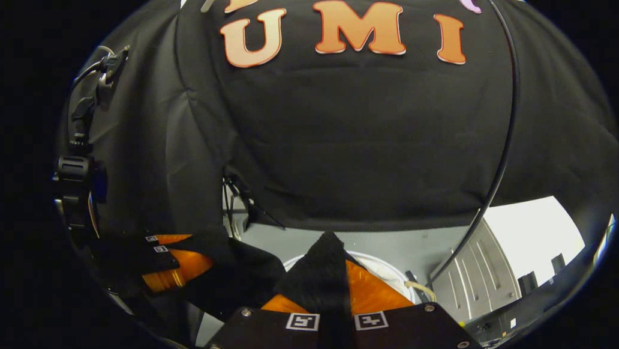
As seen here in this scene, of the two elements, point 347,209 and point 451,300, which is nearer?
point 451,300

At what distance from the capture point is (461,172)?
74.4 cm

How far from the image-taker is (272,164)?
931mm

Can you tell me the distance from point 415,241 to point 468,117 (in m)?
0.779

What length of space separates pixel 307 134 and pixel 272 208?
532mm

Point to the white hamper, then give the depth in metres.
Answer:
(384, 273), 0.419 metres

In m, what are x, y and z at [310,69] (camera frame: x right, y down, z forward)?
(-0.009, -0.483, 0.676)

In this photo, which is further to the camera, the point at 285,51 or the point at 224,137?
the point at 224,137

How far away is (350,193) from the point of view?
92.2 cm

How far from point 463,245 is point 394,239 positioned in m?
0.549

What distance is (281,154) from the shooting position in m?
0.894

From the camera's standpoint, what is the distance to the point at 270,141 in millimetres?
870

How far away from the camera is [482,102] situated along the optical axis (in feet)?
1.846

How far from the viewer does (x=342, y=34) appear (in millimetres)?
577

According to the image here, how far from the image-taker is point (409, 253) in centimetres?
81.4

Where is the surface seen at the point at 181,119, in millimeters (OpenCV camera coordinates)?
(-626, -289, 740)

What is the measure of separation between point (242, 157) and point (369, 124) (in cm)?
63.2

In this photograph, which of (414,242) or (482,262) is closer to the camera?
(482,262)
